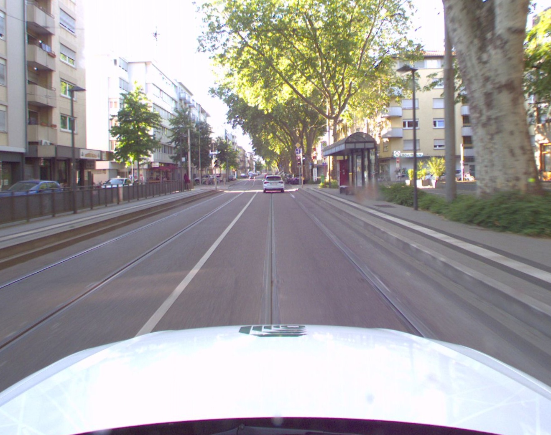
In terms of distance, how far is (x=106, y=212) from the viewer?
14.2 m

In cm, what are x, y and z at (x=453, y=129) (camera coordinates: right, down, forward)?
(503, -250, 1138)

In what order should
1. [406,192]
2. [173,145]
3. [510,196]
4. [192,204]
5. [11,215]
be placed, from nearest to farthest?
[510,196] < [11,215] < [406,192] < [192,204] < [173,145]

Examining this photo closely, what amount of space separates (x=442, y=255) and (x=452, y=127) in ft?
22.7

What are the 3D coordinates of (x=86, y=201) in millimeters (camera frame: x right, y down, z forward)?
(-7478, -675, 15904)

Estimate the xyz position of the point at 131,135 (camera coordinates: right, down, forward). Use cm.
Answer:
(-1280, -728, 3506)

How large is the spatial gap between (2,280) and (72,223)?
5.10 m

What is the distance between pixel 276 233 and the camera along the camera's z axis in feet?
34.5

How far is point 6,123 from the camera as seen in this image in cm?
2399

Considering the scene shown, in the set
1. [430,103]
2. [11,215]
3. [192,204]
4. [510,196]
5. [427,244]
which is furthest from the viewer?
[430,103]

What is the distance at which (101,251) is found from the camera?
337 inches

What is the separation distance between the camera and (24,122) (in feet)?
83.9

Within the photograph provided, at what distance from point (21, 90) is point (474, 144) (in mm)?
27188

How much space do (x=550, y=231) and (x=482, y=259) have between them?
10.2 feet

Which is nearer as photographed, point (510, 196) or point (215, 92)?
point (510, 196)

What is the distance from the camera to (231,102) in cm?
5351

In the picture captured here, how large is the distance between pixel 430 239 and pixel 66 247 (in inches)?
294

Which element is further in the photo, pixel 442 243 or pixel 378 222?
pixel 378 222

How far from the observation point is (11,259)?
23.6ft

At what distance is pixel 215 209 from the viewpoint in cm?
1833

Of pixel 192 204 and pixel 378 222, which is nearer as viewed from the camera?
pixel 378 222

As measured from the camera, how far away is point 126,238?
10391mm

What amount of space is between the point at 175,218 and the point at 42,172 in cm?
2415
